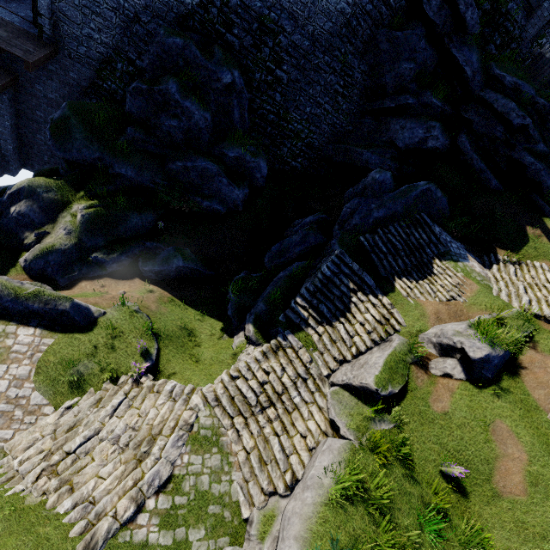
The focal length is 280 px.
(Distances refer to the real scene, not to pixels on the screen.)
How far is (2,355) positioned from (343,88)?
19914mm

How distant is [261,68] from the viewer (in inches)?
592

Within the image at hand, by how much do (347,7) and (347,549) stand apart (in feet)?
68.8

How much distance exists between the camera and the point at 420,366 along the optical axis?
980cm

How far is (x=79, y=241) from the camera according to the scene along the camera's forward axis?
41.6ft

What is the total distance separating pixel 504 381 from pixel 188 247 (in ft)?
48.8

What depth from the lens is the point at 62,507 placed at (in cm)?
626

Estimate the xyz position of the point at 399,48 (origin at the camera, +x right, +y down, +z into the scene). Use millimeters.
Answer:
(6653, -12133, 14734)

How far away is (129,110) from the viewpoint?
548 inches

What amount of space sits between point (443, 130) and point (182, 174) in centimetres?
1444

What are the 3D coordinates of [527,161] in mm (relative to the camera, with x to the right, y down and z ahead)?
(13199, -5959, 14391)

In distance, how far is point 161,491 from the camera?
6.98 meters

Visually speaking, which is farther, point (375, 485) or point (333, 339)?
point (333, 339)

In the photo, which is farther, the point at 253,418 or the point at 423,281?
the point at 423,281

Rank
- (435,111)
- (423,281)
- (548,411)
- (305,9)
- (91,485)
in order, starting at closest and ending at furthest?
(91,485), (548,411), (423,281), (305,9), (435,111)

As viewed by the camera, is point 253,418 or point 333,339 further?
point 333,339

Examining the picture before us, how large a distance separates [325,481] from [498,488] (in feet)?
16.8

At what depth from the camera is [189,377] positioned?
9805 mm

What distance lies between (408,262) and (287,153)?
10.7 meters

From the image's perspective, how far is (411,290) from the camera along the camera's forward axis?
39.2 ft

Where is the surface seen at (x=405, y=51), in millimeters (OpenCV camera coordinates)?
(6980, -12001, 14742)

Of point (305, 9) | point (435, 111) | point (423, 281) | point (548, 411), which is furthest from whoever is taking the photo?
point (435, 111)

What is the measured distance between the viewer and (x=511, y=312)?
10352mm
